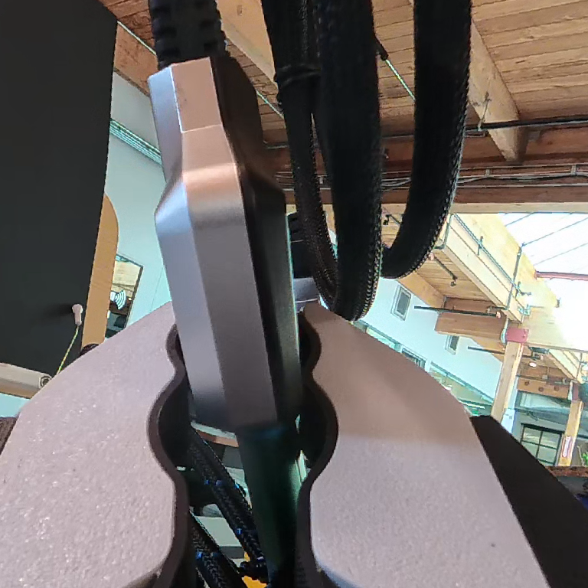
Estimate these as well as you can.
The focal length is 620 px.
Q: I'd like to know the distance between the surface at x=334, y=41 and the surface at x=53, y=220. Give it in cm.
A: 56.3cm.
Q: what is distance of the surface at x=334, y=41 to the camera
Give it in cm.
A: 8.7cm.
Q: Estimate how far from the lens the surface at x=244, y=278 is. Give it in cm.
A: 8.2cm.
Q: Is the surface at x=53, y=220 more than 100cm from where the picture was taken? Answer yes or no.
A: No.
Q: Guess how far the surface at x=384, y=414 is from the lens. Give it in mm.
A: 93mm.
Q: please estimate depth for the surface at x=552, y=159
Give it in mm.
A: 4812mm.
